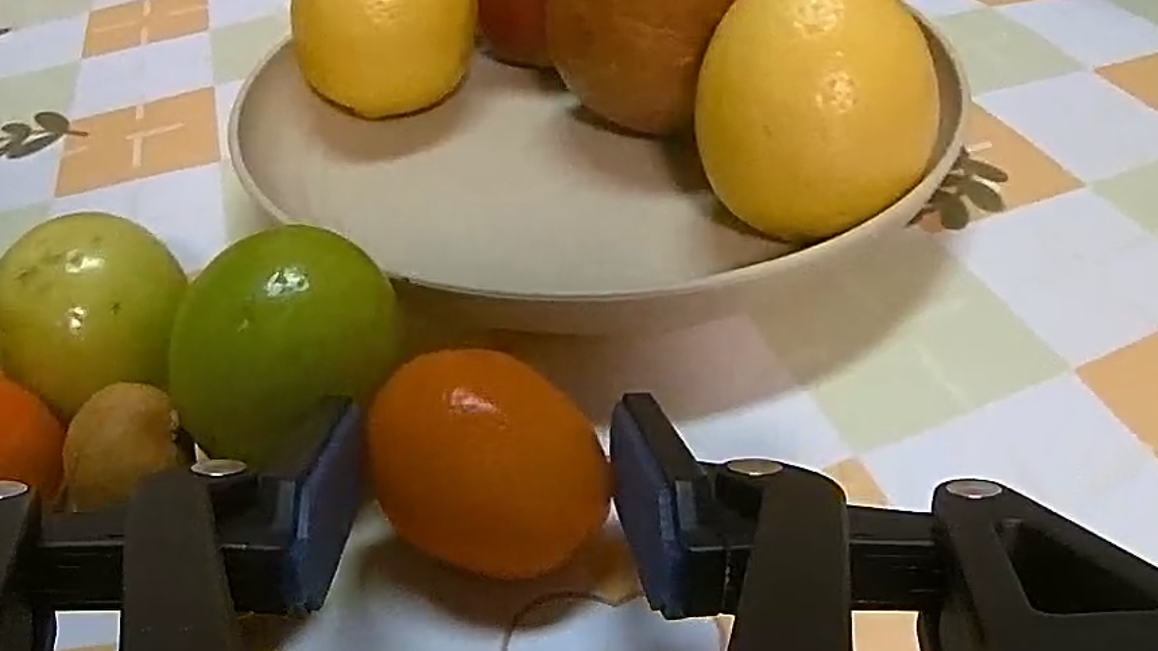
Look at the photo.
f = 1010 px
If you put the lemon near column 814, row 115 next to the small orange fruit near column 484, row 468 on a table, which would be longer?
The lemon.
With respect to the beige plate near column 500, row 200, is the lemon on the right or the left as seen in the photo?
Right.
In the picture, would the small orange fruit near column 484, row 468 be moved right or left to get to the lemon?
Right.
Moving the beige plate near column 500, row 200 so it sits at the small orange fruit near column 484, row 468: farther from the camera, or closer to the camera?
Closer.
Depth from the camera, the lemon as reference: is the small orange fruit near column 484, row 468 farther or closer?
Closer.
